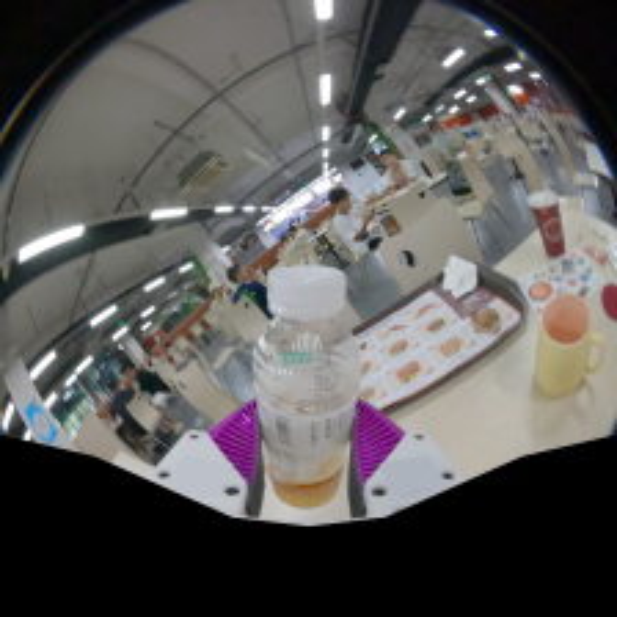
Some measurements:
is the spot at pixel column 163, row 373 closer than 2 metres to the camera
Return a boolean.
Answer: false
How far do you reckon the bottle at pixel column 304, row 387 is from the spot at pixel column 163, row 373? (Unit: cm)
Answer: approx 473.4 centimetres
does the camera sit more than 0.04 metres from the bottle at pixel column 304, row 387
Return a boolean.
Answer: true
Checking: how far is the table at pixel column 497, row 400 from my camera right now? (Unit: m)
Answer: Estimated at 0.219 metres.
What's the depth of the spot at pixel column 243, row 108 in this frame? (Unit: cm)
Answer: Looks like 320.6 centimetres.
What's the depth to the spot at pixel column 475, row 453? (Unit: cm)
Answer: The camera is 18.7 centimetres from the spot at pixel column 475, row 453.
